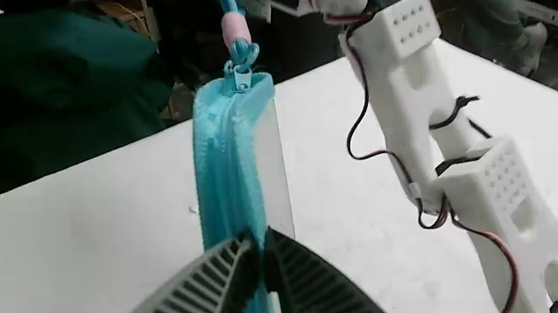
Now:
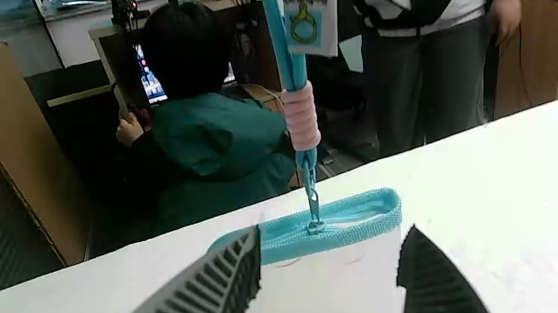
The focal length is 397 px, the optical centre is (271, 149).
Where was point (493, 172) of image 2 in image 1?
[345, 115]
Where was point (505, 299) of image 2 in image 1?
[353, 221]
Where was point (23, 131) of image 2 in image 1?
out of view
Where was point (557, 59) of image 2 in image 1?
hidden
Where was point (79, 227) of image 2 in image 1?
out of view
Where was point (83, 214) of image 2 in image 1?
out of view
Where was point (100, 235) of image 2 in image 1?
out of view
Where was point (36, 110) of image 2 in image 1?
out of view
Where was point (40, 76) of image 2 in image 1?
out of view
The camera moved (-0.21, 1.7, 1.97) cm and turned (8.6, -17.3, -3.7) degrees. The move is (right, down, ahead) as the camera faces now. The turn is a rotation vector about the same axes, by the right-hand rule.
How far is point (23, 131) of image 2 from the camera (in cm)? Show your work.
Match in image 1: out of view, so can't triangulate
Estimated depth ≈ 130.3 cm
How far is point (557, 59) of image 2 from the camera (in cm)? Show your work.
Match in image 1: hidden, so can't triangulate
Estimated depth ≈ 137.0 cm
